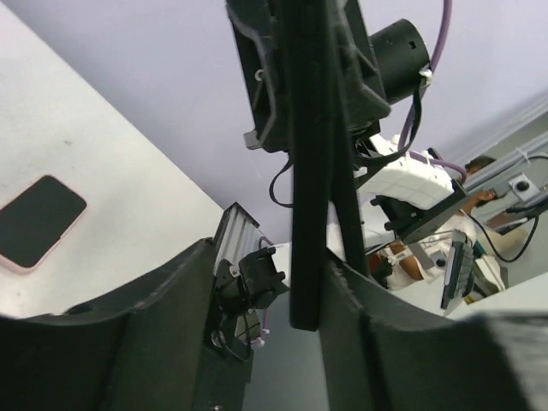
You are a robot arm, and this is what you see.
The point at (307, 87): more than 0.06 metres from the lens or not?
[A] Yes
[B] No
[A] Yes
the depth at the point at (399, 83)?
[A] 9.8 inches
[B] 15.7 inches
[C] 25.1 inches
[A] 9.8 inches
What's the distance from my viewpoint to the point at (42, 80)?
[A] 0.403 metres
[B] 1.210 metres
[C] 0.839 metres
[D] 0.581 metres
[D] 0.581 metres
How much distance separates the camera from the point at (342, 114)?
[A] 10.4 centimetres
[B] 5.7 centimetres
[A] 10.4 centimetres
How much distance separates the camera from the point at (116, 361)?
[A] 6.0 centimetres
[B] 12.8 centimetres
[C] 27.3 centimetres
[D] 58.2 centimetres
[A] 6.0 centimetres
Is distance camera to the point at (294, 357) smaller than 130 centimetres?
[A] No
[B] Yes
[B] Yes
